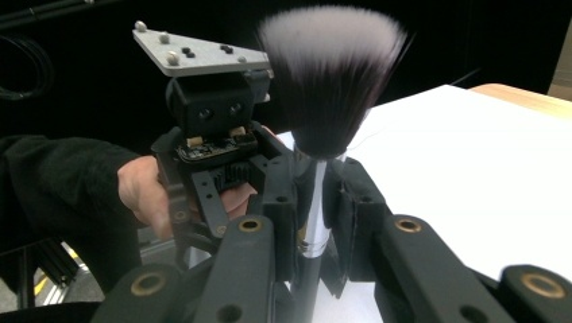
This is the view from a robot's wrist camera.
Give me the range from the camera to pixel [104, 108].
~41.9 in
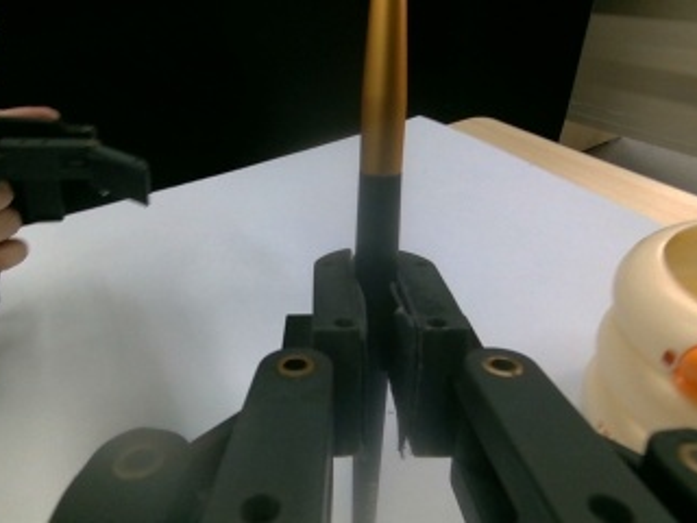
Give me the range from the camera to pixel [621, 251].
~14.0 in
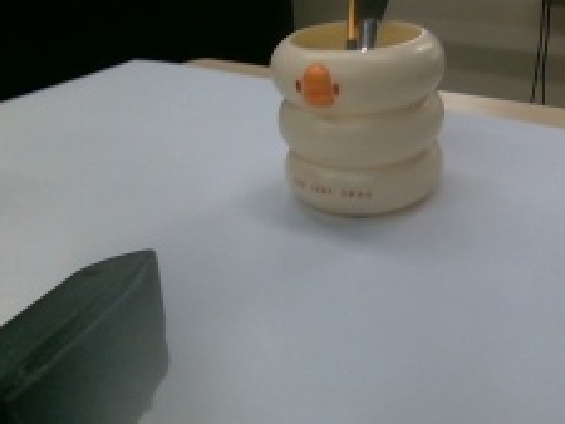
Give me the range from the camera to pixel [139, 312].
~3.3 in
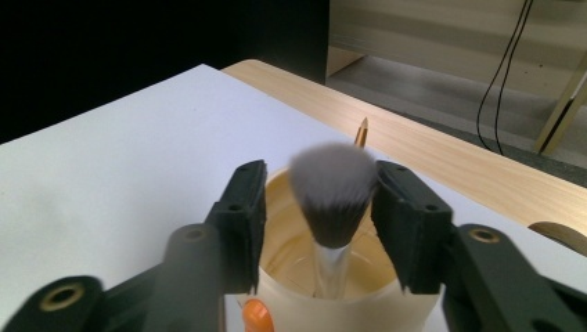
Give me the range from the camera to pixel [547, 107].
~45.0 in
